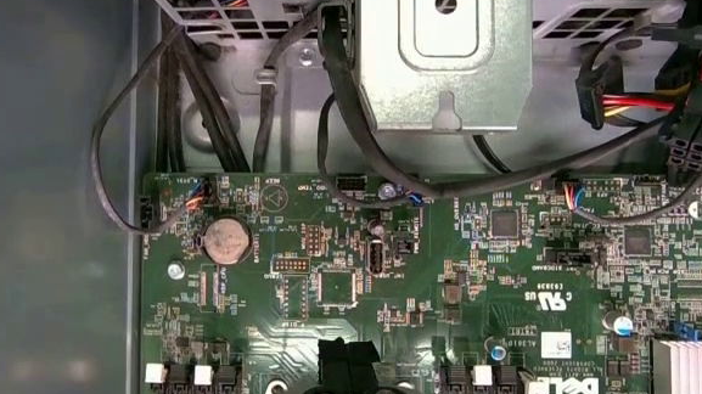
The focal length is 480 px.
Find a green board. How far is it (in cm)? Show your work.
Position in the image: (478, 270)
Opposite edges: (142, 248), (669, 330)
Span in pixels = √((669 − 142)² + (330 − 248)²) = 533 px
True span ≈ 23.6 cm
Distance from the camera = focal length × true span / span in pixels = 480 × 23.6 / 533 = 21.3 cm
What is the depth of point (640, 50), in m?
0.225
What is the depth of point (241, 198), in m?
0.217
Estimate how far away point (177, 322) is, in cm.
21.6
